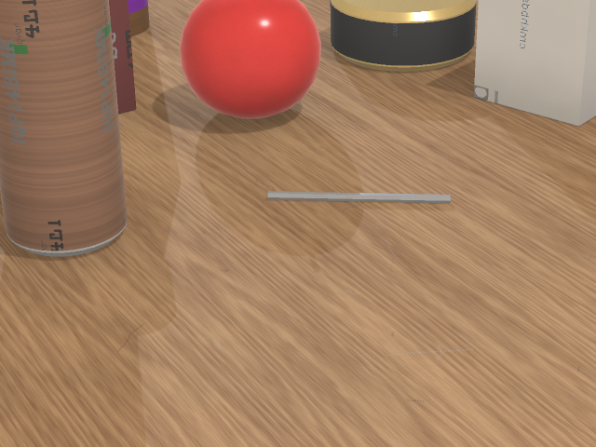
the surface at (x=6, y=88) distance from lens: 53.0 cm
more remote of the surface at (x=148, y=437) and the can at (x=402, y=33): The can at (x=402, y=33)
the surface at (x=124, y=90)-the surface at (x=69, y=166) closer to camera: The surface at (x=69, y=166)
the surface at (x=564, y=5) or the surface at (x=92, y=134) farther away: The surface at (x=564, y=5)
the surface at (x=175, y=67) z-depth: 76.6 cm
